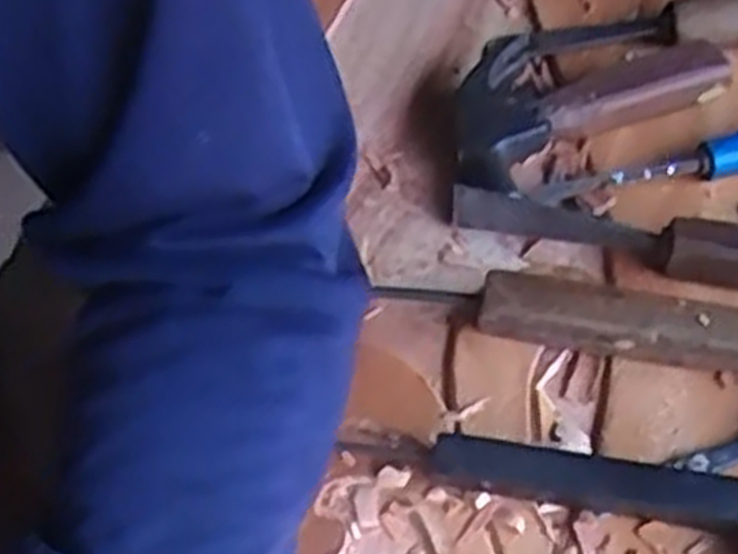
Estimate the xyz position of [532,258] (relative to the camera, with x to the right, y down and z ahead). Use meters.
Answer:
(0.077, -0.008, 0.505)

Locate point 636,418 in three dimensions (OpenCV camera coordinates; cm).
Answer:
(11.2, 5.9, 44.1)

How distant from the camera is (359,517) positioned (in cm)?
42.1

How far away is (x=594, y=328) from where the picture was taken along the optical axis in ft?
1.469

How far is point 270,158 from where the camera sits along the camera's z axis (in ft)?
1.089

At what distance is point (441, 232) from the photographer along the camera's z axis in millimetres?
514

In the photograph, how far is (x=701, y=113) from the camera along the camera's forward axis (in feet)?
1.840

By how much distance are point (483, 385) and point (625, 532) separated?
8.8 cm

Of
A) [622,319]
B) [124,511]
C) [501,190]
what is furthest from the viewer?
[501,190]

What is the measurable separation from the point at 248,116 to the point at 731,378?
0.809 ft

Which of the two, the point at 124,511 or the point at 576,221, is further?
the point at 576,221

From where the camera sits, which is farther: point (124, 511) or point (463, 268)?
point (463, 268)

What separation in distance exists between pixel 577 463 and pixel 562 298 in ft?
0.248

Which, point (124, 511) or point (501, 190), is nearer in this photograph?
point (124, 511)

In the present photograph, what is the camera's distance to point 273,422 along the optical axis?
341mm

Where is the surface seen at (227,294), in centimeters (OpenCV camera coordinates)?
(-4.4, 0.6, 33.9)

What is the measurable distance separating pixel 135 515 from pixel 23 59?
133 millimetres

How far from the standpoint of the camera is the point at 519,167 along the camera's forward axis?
1.773 ft

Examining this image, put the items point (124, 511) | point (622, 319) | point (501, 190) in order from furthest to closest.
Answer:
point (501, 190)
point (622, 319)
point (124, 511)

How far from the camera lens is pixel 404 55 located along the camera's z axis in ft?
1.988

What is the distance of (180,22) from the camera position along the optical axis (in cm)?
28.6

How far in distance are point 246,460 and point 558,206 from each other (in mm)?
231

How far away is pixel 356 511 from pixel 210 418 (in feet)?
0.358
